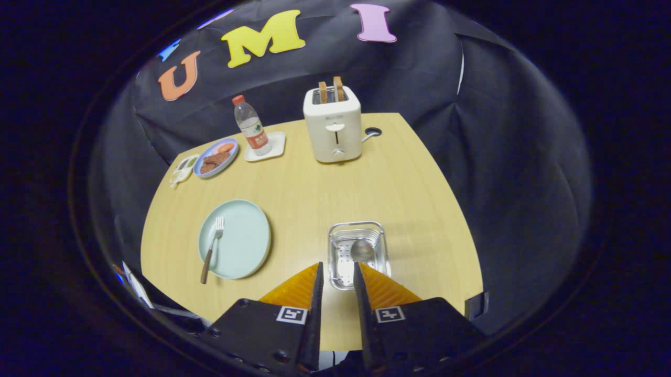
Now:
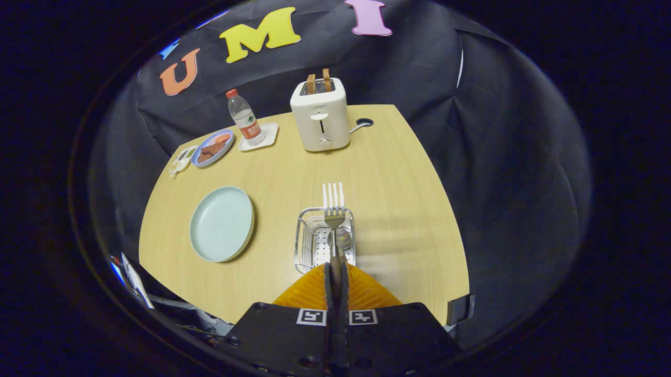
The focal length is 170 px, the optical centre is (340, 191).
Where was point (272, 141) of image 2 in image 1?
[281, 151]
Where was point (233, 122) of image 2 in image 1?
[238, 131]
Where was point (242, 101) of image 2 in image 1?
[249, 108]
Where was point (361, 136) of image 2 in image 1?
[372, 146]
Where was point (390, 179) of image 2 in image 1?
[404, 189]
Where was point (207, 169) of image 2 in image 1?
[211, 180]
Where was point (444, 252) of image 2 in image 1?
[458, 255]
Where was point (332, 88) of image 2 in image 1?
[345, 97]
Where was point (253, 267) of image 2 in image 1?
[274, 283]
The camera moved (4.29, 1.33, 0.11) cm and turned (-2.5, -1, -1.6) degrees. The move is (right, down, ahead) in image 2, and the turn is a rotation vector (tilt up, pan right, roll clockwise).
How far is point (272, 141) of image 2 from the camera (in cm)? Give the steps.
Match in image 1: (281, 151)
Lens distortion: too large to triangulate
Estimated depth ≈ 47.7 cm
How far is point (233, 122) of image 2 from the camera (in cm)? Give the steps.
Match in image 1: (238, 131)
Lens distortion: too large to triangulate
Estimated depth ≈ 67.0 cm
